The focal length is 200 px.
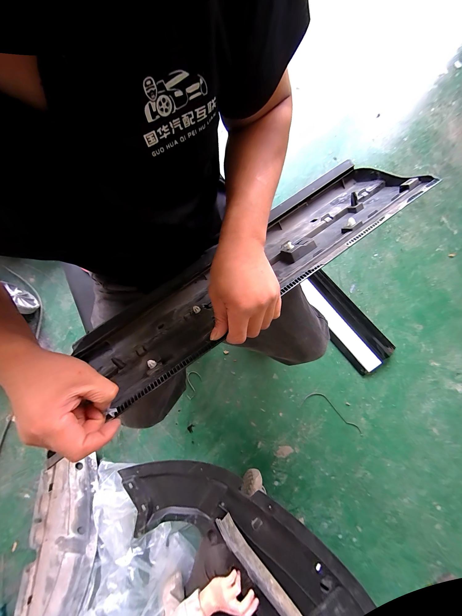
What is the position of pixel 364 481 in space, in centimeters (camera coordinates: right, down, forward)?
(58.8, 76.4, 90.3)

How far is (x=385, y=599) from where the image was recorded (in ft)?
2.662

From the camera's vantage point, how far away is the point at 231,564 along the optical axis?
0.651m

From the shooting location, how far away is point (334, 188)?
1.584 feet

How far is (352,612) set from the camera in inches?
24.51

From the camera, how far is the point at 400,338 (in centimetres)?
102.2

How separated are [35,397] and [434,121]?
193.0 cm

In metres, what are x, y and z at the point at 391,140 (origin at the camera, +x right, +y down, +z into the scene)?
(0.901, -0.937, 1.146)

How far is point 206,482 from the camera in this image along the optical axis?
28.72 inches

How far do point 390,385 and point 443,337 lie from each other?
0.358 metres

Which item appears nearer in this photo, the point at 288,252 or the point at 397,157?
the point at 288,252

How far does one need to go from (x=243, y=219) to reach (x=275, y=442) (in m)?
1.012

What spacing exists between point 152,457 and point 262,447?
1.664 ft

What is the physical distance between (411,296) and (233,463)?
3.895 ft

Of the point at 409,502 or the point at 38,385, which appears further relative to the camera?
the point at 409,502

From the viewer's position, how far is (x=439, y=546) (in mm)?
853

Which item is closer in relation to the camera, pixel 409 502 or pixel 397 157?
pixel 409 502

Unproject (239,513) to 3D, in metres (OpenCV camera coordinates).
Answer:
(0.028, 0.666, 0.662)

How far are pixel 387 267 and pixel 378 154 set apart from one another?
0.661 meters

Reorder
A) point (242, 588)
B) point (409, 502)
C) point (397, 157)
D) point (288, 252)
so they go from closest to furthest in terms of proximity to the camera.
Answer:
point (288, 252) → point (242, 588) → point (409, 502) → point (397, 157)

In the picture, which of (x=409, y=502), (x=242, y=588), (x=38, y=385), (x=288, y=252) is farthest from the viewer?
(x=409, y=502)

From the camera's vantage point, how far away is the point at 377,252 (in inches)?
41.36

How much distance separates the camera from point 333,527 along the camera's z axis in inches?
34.50
